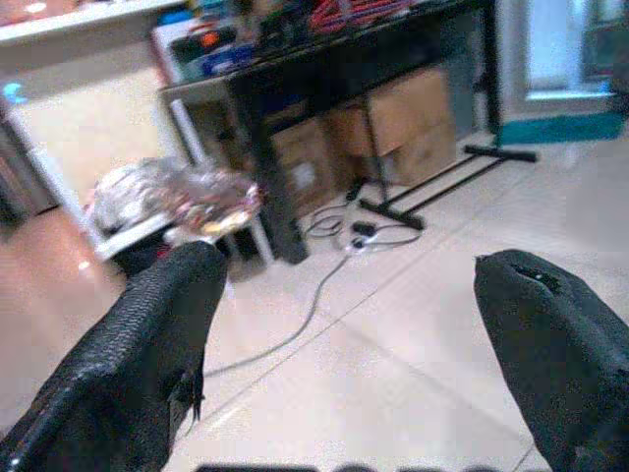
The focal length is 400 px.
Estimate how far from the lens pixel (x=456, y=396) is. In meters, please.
0.828
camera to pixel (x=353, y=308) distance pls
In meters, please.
1.130
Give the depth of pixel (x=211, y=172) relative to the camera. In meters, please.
1.181
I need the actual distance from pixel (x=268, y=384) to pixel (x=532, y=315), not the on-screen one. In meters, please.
0.979
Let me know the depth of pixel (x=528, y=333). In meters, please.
0.079
